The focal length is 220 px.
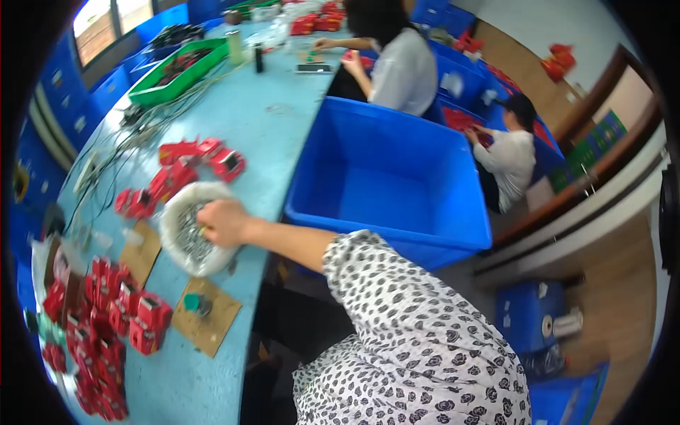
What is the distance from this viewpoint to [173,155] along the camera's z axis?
41.5 centimetres

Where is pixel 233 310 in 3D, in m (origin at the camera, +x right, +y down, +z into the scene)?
(-0.204, 0.167, 0.343)

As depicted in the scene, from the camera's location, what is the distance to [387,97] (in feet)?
2.328

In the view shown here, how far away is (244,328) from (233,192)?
293 millimetres

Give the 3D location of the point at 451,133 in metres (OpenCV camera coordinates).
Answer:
(0.416, -0.335, 0.722)

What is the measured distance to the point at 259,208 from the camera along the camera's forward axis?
1.454 ft

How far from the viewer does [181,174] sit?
0.400 meters

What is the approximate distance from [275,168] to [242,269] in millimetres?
246

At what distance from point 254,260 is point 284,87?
59.0 cm

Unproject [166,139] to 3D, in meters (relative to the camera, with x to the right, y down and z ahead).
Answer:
(-0.573, -0.261, 0.493)

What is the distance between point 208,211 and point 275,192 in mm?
158

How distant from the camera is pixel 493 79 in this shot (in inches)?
56.89

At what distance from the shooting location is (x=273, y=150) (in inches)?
20.11

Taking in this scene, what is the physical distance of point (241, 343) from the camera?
0.322m

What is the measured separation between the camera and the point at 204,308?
12.63 inches

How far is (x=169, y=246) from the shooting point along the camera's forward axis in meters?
0.329

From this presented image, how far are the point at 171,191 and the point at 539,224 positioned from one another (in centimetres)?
141.7

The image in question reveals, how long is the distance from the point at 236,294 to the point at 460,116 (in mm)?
1822
